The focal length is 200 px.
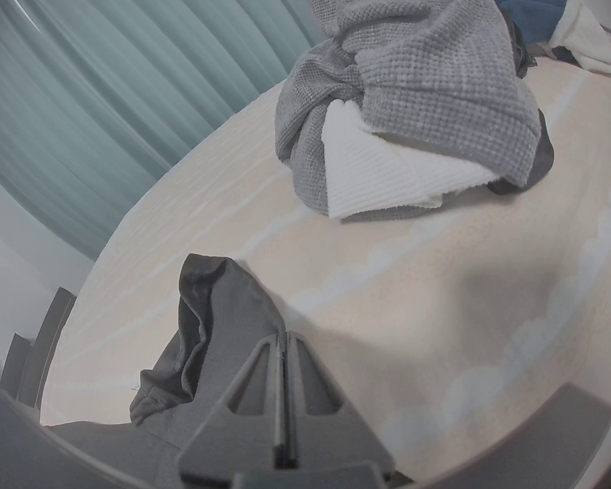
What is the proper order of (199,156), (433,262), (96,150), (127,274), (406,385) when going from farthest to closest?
(96,150) → (199,156) → (127,274) → (433,262) → (406,385)

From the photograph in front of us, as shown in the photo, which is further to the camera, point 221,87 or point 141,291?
point 221,87

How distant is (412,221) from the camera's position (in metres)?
0.117

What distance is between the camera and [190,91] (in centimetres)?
88.7

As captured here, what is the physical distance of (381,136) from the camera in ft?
0.327

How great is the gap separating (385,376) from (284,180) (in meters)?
0.192

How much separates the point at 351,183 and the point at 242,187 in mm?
185

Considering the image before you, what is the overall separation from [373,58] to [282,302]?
14.3cm

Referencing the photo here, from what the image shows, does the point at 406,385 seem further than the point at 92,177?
No

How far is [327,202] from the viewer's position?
13.8 centimetres

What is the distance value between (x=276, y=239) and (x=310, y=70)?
0.155 metres

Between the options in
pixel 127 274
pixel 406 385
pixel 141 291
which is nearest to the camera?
pixel 406 385

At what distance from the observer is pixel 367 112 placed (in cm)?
9.4

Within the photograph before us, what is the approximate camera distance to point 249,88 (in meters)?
0.964

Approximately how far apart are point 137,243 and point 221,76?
1.052 m

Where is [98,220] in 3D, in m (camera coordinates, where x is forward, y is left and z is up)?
(1.306, 1.873, 0.191)

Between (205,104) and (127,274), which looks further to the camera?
(205,104)

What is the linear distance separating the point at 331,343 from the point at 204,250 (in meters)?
0.177

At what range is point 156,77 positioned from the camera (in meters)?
0.763

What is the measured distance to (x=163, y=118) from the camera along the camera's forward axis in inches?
37.28

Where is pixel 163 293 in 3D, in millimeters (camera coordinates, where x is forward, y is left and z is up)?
(213, 170, -63)

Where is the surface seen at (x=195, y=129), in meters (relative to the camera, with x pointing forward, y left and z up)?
(1.057, 0.680, 0.719)

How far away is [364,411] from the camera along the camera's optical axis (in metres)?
0.076
